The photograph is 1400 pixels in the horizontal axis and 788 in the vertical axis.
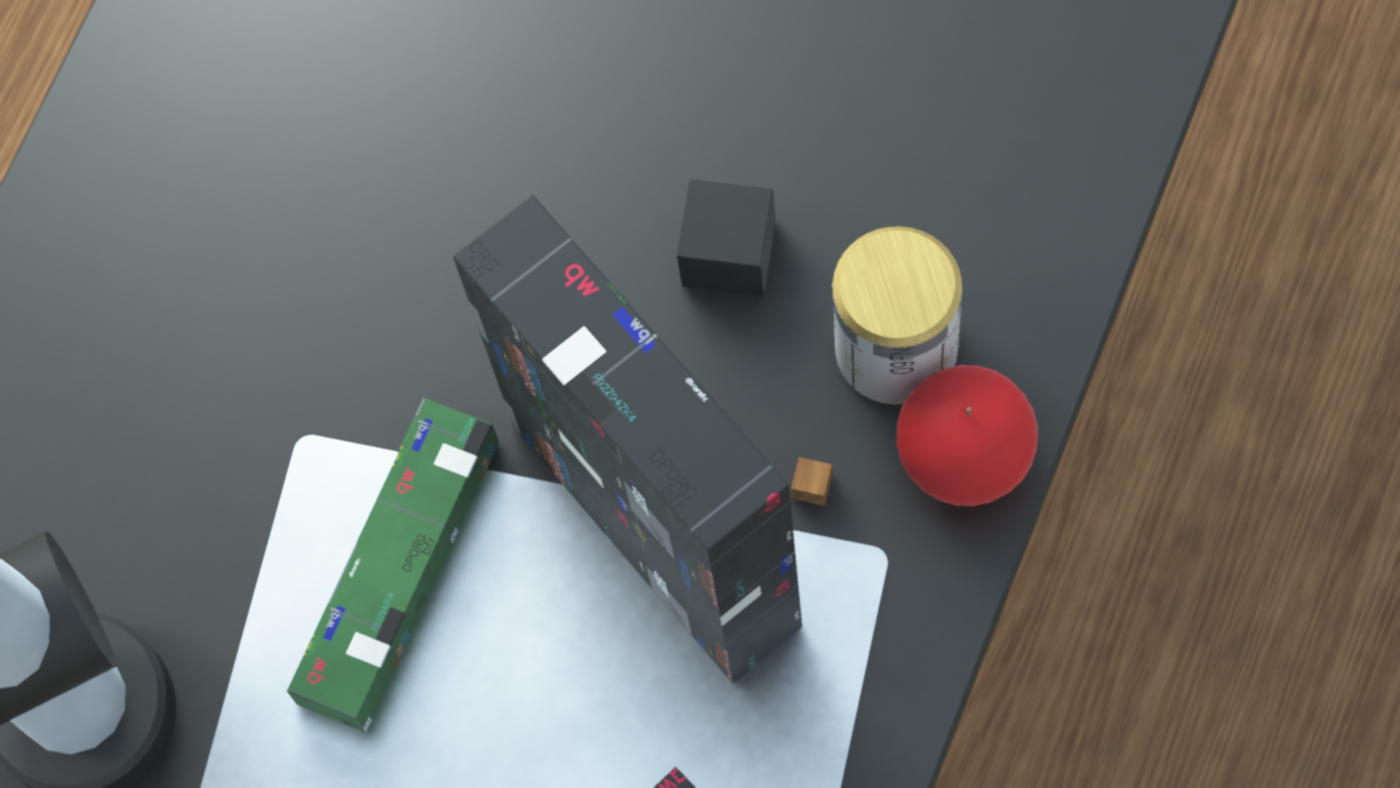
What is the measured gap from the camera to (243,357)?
6.248ft

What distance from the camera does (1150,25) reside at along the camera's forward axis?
1.943 metres

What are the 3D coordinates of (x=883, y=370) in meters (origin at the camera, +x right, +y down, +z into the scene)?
(0.107, -0.014, 1.811)

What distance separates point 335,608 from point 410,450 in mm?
104

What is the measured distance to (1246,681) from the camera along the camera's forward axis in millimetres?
2586

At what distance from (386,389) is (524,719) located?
22.4 cm

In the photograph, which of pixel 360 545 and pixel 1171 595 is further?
pixel 1171 595

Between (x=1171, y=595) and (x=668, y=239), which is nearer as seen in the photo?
(x=668, y=239)

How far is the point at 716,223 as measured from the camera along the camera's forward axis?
1.861 metres

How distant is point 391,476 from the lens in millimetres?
1836

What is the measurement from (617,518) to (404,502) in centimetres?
14.6

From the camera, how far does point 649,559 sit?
1.761 meters

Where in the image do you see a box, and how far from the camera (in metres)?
[635,438], 1.575 metres

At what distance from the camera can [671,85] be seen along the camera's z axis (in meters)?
1.948

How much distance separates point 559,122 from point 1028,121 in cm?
29.2

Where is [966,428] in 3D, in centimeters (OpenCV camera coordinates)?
(15.3, 2.0, 178.4)

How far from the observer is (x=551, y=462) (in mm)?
1839

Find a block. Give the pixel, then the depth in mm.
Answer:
(811, 481), 1837 mm
